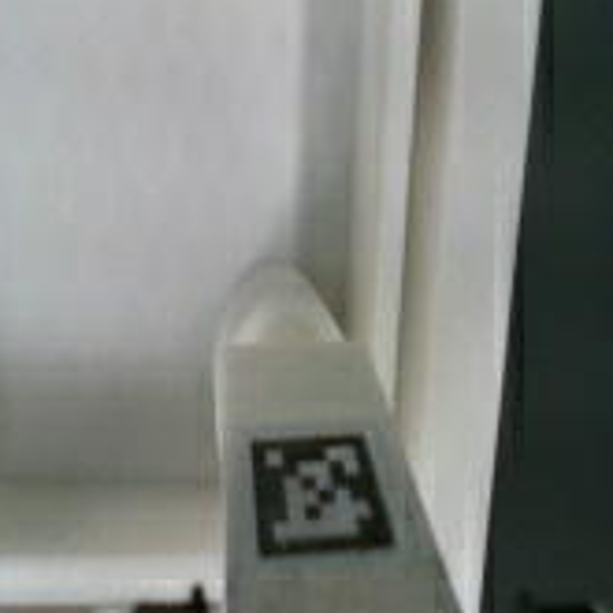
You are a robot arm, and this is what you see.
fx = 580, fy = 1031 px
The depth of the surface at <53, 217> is 0.147 meters.
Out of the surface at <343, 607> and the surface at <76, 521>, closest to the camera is the surface at <343, 607>.
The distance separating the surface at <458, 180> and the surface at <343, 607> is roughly 0.079 meters.
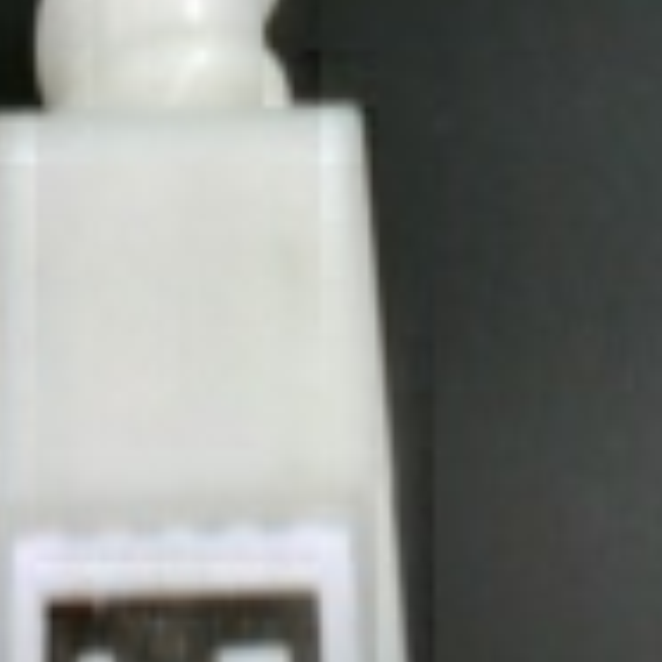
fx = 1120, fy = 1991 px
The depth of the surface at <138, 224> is 0.085 meters.
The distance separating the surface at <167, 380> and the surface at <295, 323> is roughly 0.010 meters.
